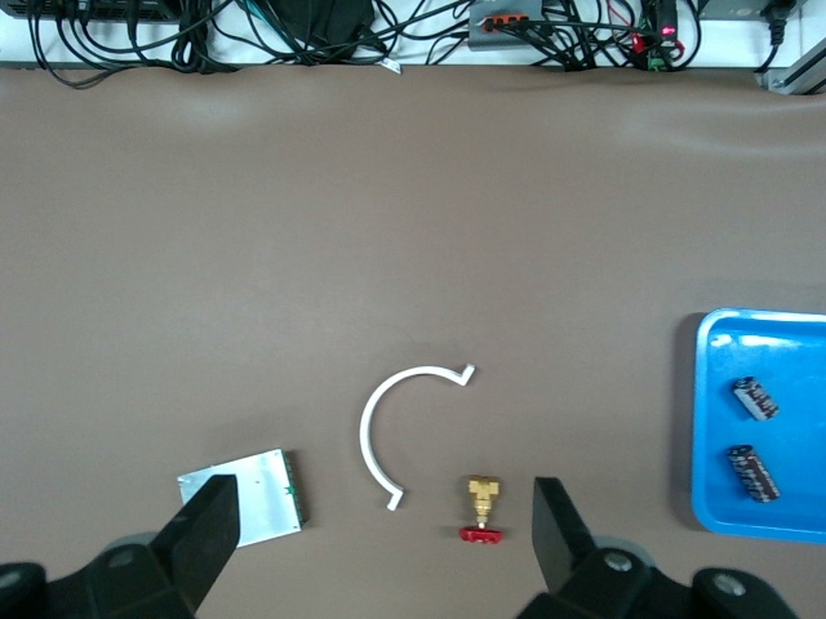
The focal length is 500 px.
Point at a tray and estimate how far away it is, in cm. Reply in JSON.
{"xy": [723, 427], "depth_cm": 60.8}
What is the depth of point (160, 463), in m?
0.635
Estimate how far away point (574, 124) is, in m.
0.656
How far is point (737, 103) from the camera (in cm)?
64.9
